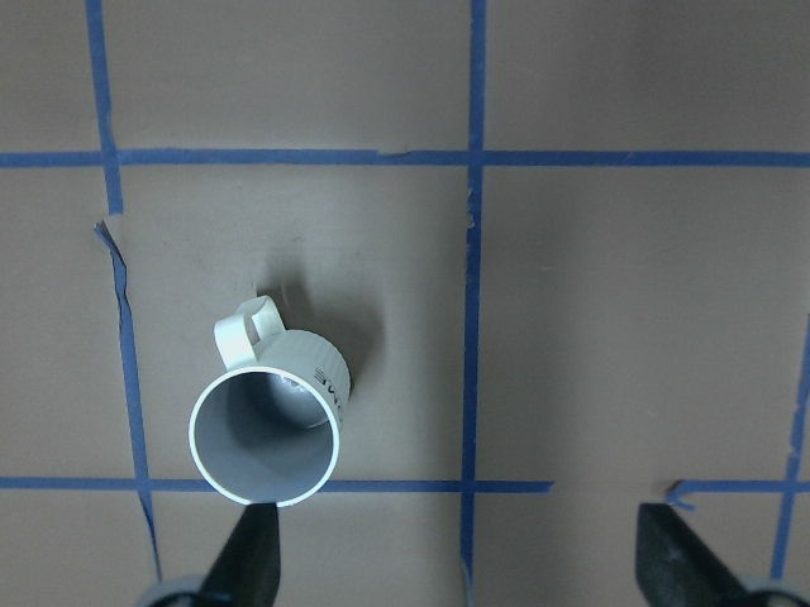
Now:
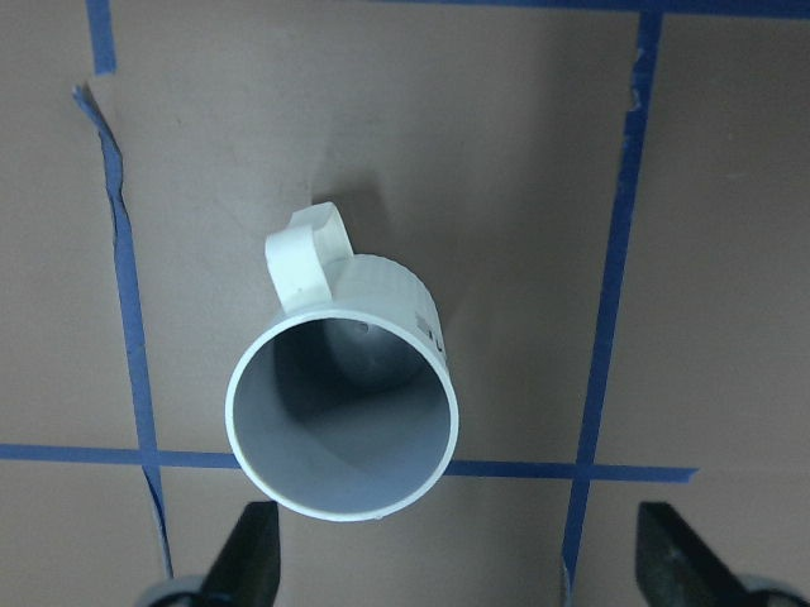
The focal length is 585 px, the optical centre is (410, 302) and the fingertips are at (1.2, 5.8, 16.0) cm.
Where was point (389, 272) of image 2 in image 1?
[306, 341]
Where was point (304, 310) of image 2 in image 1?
[238, 367]
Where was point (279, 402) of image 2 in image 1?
[230, 432]
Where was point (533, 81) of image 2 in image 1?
[402, 211]
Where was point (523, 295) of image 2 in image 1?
[410, 356]
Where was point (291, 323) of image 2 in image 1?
[228, 375]
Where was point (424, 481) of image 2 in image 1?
[319, 480]
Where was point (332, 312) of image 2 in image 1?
[260, 366]
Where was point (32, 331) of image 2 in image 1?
[60, 392]
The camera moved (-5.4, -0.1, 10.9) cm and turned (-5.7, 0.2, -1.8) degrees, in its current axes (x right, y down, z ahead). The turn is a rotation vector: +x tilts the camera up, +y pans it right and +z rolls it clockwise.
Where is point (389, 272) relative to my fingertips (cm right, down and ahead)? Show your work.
Match in image 1: (306, 341)
Lens distortion: small
Without the rotation = (306, 341) rotated by (5.7, -0.2, 1.8) degrees = (304, 279)
Parallax in x = 304 - 389 = -85 px
Pixels from centre = 304 - 410 = -106 px
Depth = (focal length * move right - pixels from centre * move ahead) / parallax = (585 * (-5.4) - (-106) * 10.9) / (-85) = (-3159 - (-1155.4)) / (-85) = -2003.6 / (-85) = 23.6 cm
Right of the camera = (x - centre x) * depth / focal length = (389 - 410) * 23.6 / 585 = -0.8 cm
Down from the camera = (y - centre y) * depth / focal length = (272 - 302) * 23.6 / 585 = -1.2 cm
From the fingertips = (right, down, depth) - fingertips = (-0.8, -1.2, 23.6) - (1.2, 5.8, 16.0) = (-2.0, -7.0, 7.6) cm
Would closing now pinch that exact spot? no
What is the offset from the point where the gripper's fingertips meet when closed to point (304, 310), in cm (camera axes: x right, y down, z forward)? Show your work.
Match in image 1: (238, 367)
Lens distortion: small
Without the rotation = (238, 367) rotated by (5.7, -0.2, 1.8) degrees = (236, 303)
Parallax in x = 236 - 304 = -68 px
Pixels from centre = 236 - 410 = -174 px
Depth = (focal length * move right - pixels from centre * move ahead) / parallax = (585 * (-5.4) - (-174) * 10.9) / (-68) = (-3159 - (-1896.6)) / (-68) = -1262.4 / (-68) = 18.6 cm
Right of the camera = (x - centre x) * depth / focal length = (304 - 410) * 18.6 / 585 = -3.4 cm
Down from the camera = (y - centre y) * depth / focal length = (310 - 302) * 18.6 / 585 = 0.3 cm
From the fingertips = (right, down, depth) - fingertips = (-3.4, 0.3, 18.6) - (1.2, 5.8, 16.0) = (-4.6, -5.5, 2.6) cm
Would closing now pinch that exact spot? no
